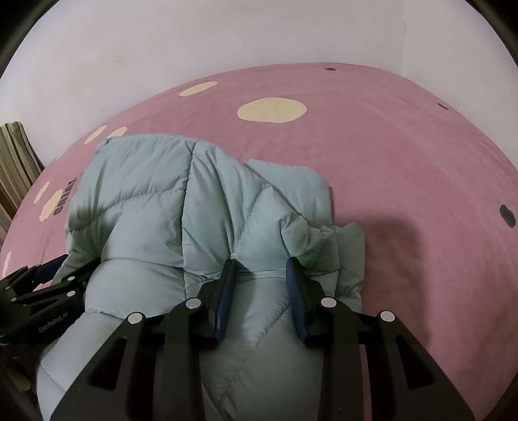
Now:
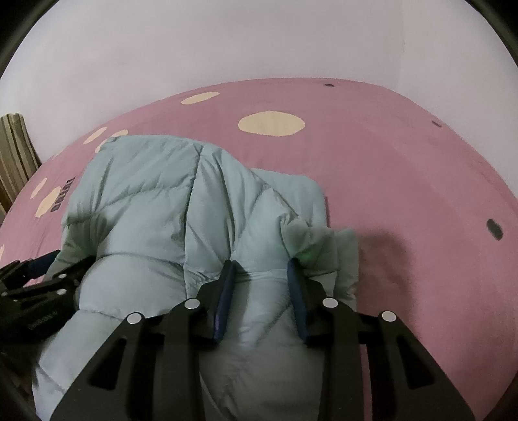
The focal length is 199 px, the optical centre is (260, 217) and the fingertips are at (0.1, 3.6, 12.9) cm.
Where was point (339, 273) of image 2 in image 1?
[342, 272]
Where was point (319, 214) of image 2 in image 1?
[322, 207]
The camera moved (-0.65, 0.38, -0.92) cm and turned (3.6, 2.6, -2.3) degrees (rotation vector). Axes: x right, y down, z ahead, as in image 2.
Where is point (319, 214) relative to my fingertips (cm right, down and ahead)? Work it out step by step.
Same point in image 1: (322, 207)
Lens distortion: small
Corrected for the turn = (322, 207) rotated by (-3.6, -2.6, 2.3) degrees = (312, 222)
Parallax in y = 222 - 214 = 8 px, too small to triangulate
Depth by eye ~ 14.4 cm
Right of the camera = (x - centre x) * depth / focal length = (319 - 260) * 14.4 / 199 = 4.3 cm
Down from the camera = (y - centre y) * depth / focal length = (214 - 217) * 14.4 / 199 = -0.2 cm
From the fingertips = (right, down, depth) - fingertips = (4.3, -0.2, 14.4) - (0.1, 3.6, 12.9) = (4.2, -3.8, 1.5) cm
Between the fingers? no
